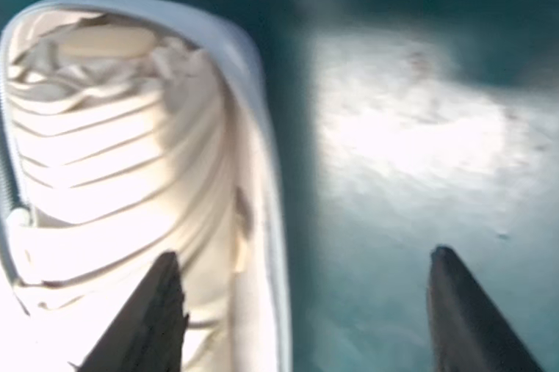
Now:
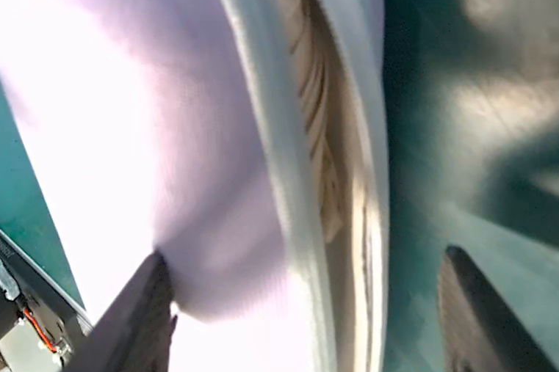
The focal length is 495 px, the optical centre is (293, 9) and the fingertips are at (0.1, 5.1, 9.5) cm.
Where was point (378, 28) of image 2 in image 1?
[259, 91]
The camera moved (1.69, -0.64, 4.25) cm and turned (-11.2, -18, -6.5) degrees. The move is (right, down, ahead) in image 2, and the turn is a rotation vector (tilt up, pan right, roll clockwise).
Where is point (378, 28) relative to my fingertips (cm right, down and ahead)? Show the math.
In image 1: (259, 91)
Lens distortion: small
Without the rotation = (259, 91) rotated by (11.2, 18, 6.5) degrees = (413, -2)
Disparity in x = 413 - 378 = 35 px
Pixels from centre = 413 - 293 = 120 px
Depth = (focal length * move right - pixels from centre * move ahead) / disparity = (495 * 1.69 - 120 * 4.25) / 35 = (836.55 - 510) / 35 = 326.55 / 35 = 9.3 cm
Right of the camera = (x - centre x) * depth / focal length = (378 - 293) * 9.3 / 495 = 1.6 cm
Down from the camera = (y - centre y) * depth / focal length = (28 - 9) * 9.3 / 495 = 0.4 cm
From the fingertips = (right, down, depth) - fingertips = (1.6, 0.4, 9.3) - (0.1, 5.1, 9.5) = (1.5, -4.7, -0.2) cm
Would closing now pinch that exact spot? no
